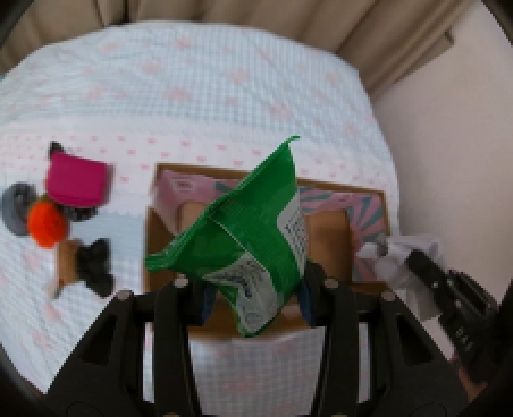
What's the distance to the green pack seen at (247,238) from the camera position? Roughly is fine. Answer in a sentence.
The range from the camera to the green pack seen at (247,238) is 73 millimeters.
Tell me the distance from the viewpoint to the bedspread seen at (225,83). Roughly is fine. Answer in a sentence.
Measured from the camera, the bedspread seen at (225,83) is 355 millimeters away.
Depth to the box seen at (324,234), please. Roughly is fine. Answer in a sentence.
The estimated depth of the box seen at (324,234) from the camera is 320 millimeters.
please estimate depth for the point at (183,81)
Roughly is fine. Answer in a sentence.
The distance between the camera and the point at (183,81) comes out to 335 millimeters.
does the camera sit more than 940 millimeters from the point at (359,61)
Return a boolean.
false
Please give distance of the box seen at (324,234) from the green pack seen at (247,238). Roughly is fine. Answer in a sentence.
The box seen at (324,234) and the green pack seen at (247,238) sit about 278 millimeters from each other.
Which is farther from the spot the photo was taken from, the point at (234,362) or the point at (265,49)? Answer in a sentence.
Of the two, the point at (234,362) and the point at (265,49), the farther is the point at (265,49).
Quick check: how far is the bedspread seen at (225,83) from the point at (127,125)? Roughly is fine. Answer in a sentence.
Going straight from the bedspread seen at (225,83) to the point at (127,125) covers 209 millimeters.
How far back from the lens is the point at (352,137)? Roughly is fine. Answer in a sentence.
The z-distance from the camera to the point at (352,137) is 425 millimeters.
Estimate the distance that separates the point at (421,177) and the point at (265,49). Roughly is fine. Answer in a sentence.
In the real scene, the point at (421,177) and the point at (265,49) are separated by 604 millimeters, point to point.
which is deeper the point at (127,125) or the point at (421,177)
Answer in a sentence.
Comparing how far the point at (127,125) and the point at (421,177) are from the camera, the farther is the point at (421,177).
